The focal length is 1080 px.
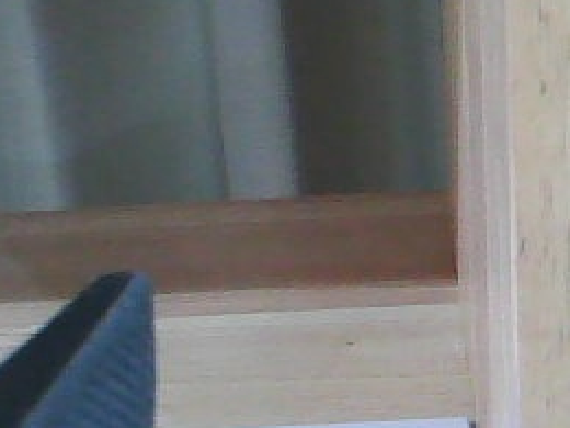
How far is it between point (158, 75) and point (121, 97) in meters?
0.025

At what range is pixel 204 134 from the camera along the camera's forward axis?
621 millimetres

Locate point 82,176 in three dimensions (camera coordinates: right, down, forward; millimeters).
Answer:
(-116, -22, 643)

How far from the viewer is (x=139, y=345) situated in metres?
0.115

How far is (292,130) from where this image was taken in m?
0.610

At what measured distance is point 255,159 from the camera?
0.615 meters

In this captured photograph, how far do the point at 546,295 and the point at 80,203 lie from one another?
0.537 metres

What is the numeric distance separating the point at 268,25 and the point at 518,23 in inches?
17.91

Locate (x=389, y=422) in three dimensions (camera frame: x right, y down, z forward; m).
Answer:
(0.033, 0.065, 0.349)

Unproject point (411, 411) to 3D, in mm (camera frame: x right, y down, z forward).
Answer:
(39, 60, 343)

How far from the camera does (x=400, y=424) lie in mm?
351

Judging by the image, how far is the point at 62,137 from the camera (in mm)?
616

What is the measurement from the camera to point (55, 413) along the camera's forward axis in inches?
3.65

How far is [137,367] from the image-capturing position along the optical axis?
0.377ft

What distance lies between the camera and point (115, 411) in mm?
108

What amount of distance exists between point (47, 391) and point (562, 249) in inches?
2.87
